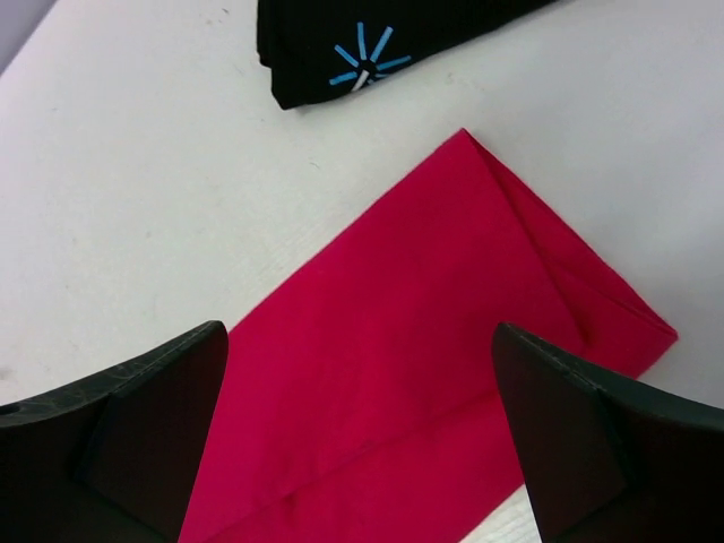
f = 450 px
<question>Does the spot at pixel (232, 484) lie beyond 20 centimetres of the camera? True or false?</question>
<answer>true</answer>
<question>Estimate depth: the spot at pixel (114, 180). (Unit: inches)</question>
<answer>Estimated at 14.3 inches.</answer>
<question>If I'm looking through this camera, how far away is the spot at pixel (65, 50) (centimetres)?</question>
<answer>Maybe 40.2 centimetres.</answer>
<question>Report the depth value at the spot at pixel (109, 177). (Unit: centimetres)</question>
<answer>Roughly 36.6 centimetres from the viewpoint.</answer>
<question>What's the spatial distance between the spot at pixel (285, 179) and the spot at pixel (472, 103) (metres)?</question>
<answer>That's roughly 0.127 metres.</answer>
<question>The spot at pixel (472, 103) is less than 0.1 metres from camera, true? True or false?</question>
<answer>false</answer>
